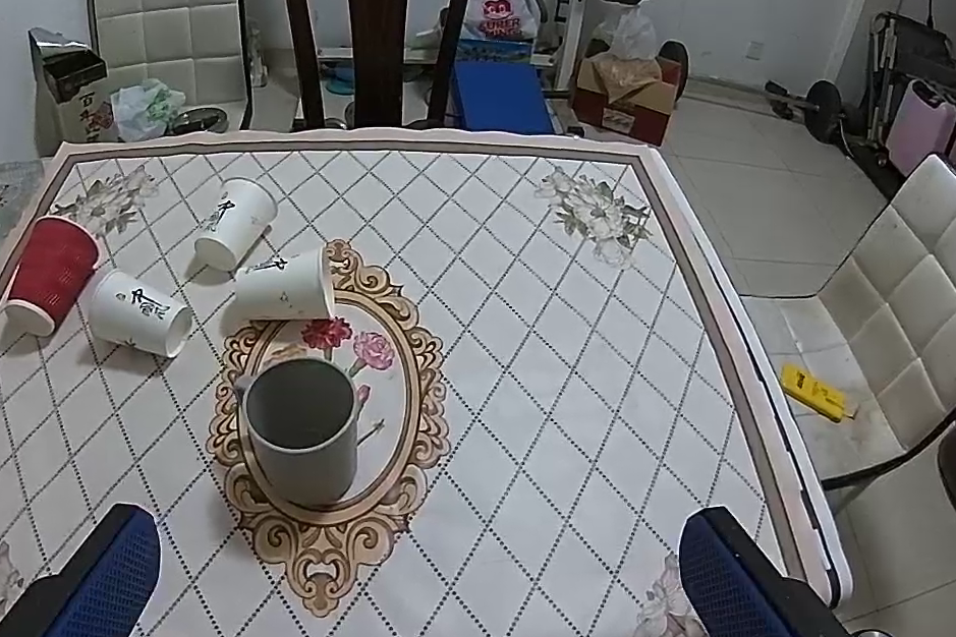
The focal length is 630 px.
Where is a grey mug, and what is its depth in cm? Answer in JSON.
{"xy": [300, 409], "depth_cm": 47.7}
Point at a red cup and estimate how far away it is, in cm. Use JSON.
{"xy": [57, 257], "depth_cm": 58.1}
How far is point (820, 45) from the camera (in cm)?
240.4
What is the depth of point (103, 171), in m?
0.781
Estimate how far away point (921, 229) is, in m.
0.846
